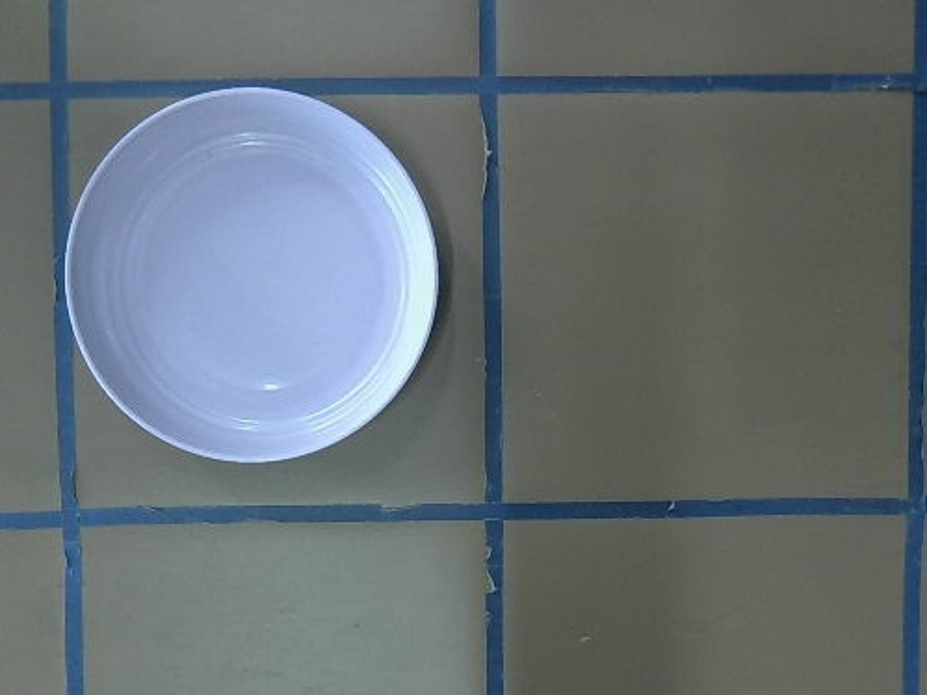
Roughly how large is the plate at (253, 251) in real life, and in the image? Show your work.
True size ≈ 20.2 cm
Edge pixels: (250, 88), (250, 461)
Size in the image = 461 − 88 = 373 px
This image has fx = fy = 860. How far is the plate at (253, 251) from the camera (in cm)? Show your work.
Distance = focal length × true size / size in the image = 860 × 20.2 / 373 = 46.6 cm
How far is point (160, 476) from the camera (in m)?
0.497
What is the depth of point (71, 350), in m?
0.494
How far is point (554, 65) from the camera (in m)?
0.489
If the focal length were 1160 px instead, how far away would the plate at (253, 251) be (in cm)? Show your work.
Distance = focal length × true size / size in the image = 1160 × 20.2 / 373 = 62.8 cm
